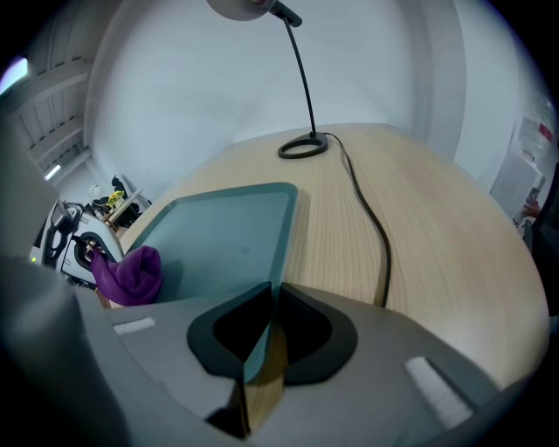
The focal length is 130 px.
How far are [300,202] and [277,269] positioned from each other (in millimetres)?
100

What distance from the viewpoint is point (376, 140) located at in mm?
303

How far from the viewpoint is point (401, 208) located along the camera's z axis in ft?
0.433

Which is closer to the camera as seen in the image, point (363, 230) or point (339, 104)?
point (363, 230)

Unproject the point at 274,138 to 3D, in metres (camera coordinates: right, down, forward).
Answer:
(-0.021, -0.360, 0.522)

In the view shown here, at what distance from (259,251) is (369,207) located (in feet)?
0.478

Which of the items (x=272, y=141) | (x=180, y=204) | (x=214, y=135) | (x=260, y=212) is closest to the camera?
(x=260, y=212)

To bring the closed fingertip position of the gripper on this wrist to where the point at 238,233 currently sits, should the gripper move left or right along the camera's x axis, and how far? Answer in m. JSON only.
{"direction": "left", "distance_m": 0.046}

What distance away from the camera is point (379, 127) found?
409 mm

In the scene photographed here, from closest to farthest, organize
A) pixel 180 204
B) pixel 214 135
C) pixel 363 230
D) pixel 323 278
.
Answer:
pixel 323 278
pixel 363 230
pixel 180 204
pixel 214 135

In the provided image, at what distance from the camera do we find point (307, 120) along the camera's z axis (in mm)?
578

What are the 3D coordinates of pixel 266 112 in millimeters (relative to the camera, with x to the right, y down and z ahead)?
(-69, -592, 599)

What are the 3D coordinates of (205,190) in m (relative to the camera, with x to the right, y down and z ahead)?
(-0.185, -0.075, 0.302)

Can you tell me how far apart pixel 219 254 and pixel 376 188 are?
0.236 m

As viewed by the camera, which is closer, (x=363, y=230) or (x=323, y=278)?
(x=323, y=278)

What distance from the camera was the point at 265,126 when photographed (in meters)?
0.650

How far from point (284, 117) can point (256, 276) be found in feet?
2.525

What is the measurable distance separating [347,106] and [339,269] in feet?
2.496

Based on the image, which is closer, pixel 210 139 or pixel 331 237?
pixel 331 237

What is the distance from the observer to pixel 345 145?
0.308 metres

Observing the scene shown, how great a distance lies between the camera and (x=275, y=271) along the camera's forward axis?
0.126 metres

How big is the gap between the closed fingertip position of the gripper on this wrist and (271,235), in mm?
60

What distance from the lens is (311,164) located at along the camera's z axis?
0.867 ft

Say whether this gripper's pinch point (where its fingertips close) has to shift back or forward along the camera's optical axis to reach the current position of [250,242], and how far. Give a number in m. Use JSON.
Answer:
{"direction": "forward", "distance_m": 0.047}

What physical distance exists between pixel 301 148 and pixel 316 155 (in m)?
0.077

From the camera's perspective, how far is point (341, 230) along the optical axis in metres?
0.137

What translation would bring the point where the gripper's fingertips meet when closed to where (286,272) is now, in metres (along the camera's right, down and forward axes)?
(0.014, -0.004, 0.012)
